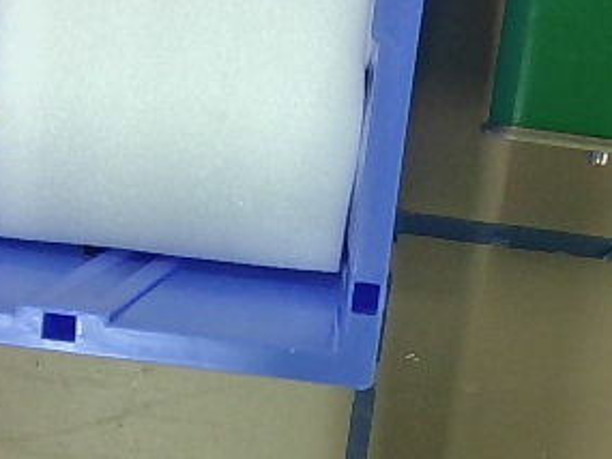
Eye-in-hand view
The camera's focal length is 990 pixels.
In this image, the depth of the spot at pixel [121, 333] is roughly 32.5 centimetres.
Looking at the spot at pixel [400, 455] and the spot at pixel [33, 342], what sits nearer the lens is the spot at pixel [33, 342].
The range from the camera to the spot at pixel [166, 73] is 41.6 centimetres.
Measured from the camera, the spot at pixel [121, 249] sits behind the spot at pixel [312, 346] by 9.8 centimetres.
